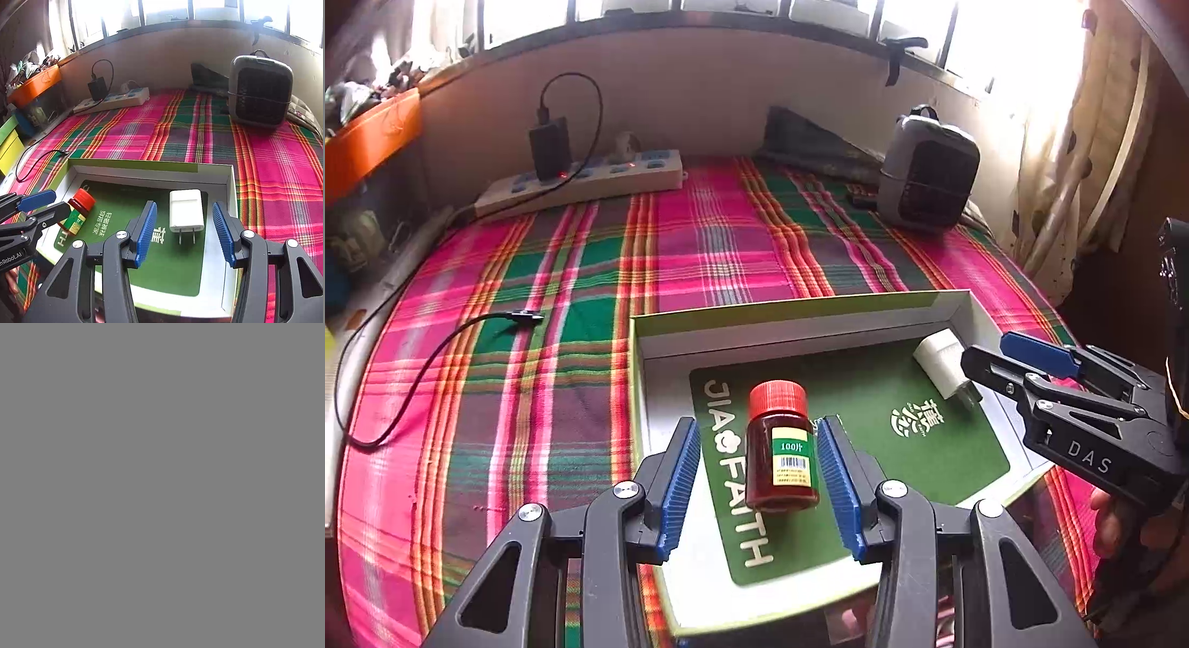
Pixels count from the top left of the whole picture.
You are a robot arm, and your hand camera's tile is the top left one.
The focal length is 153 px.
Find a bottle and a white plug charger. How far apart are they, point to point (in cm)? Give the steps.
Bottle: at (79, 211), depth ≈ 14.5 cm
White plug charger: at (187, 211), depth ≈ 14.2 cm
Difference across the image ≈ 12.7 cm
Depth difference = 14.5 - 14.2 = 0.3 cm
Total distance = √(difference across the image² + depth difference²) = √(12.7² + 0.3²) = 12.7 cm
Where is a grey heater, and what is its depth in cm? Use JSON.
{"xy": [259, 89], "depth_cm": 20.8}
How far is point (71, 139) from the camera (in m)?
0.296
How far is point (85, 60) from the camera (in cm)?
35.4
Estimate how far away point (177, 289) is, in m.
0.108
